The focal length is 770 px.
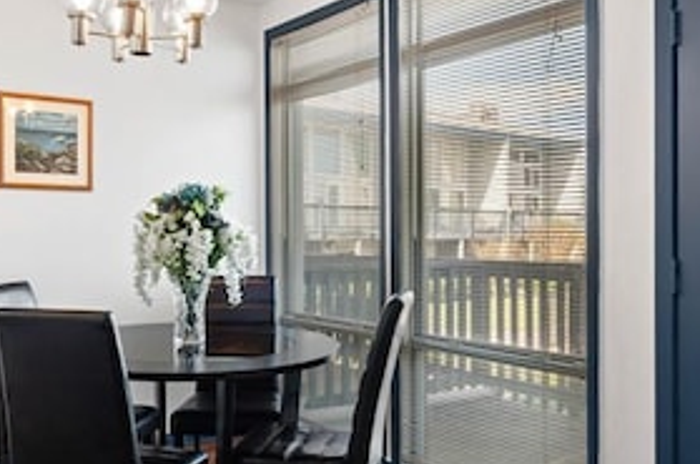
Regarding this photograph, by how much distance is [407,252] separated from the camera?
3600 mm

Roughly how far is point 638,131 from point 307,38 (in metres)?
2.17

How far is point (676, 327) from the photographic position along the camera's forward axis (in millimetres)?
2546

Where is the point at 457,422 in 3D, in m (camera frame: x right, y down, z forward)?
(0.47, 0.84, 3.39)

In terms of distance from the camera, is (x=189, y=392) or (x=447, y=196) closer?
(x=447, y=196)

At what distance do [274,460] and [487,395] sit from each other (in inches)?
45.0

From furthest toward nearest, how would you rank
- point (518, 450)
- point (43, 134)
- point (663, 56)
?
1. point (43, 134)
2. point (518, 450)
3. point (663, 56)

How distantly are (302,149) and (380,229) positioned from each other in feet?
2.81

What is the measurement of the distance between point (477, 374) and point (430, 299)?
0.42 metres

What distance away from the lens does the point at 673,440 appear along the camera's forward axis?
2.55m

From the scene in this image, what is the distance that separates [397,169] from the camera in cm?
363

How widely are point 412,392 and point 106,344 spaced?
6.35 feet

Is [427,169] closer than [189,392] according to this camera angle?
Yes

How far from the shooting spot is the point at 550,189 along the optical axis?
300 centimetres

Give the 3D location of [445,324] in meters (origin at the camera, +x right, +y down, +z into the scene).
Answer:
(0.42, 0.42, 3.45)

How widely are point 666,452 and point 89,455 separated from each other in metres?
1.82

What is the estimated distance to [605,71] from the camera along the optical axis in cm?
276

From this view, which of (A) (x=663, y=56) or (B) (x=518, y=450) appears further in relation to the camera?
(B) (x=518, y=450)

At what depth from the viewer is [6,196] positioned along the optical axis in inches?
144

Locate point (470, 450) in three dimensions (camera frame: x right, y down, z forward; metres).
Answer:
(0.51, 0.95, 3.33)

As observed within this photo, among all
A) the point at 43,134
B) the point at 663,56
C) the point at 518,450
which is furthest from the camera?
the point at 43,134

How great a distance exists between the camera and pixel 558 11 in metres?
2.97

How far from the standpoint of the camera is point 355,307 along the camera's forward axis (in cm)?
396
